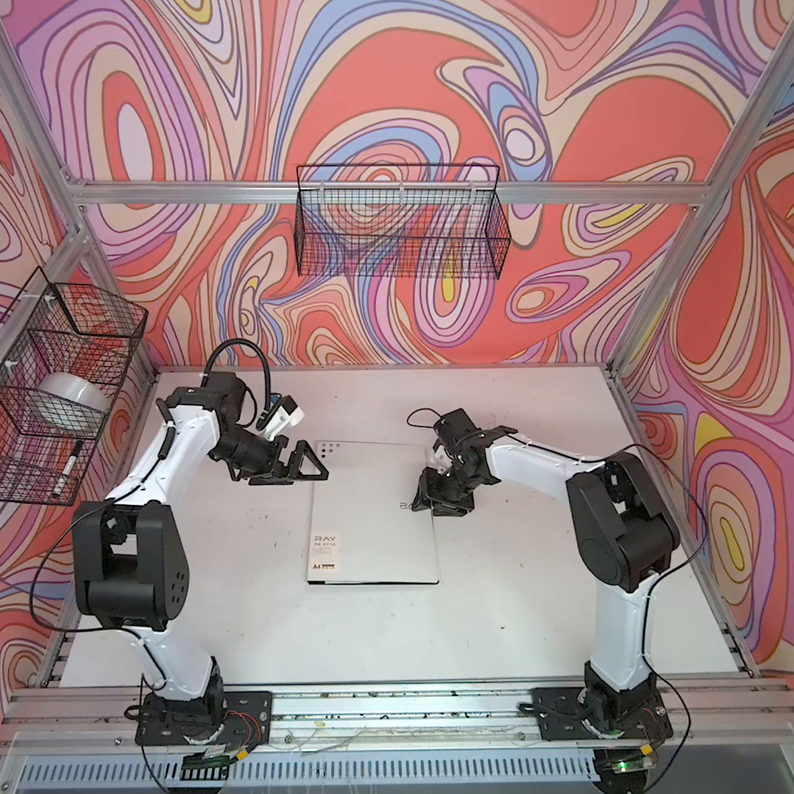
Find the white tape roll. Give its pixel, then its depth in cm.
(86, 395), 75.0 cm
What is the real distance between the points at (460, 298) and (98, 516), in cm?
90.8
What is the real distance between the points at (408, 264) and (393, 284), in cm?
5.5
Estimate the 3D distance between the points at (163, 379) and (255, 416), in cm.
55.5
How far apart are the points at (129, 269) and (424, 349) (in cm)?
70.3
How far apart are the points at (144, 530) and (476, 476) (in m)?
0.528
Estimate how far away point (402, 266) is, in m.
1.079
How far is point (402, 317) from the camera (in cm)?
118.8
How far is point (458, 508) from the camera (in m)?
0.889
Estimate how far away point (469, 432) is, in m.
0.824
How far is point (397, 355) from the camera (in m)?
1.267
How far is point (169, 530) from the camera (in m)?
0.485
